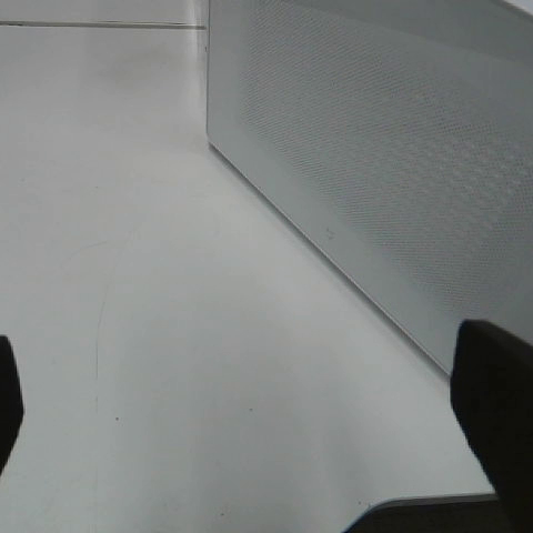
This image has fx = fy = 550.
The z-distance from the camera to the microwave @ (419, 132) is 12.9 in.
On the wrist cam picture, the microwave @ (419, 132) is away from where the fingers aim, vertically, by 0.7 in up.
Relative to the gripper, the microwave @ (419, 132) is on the right.
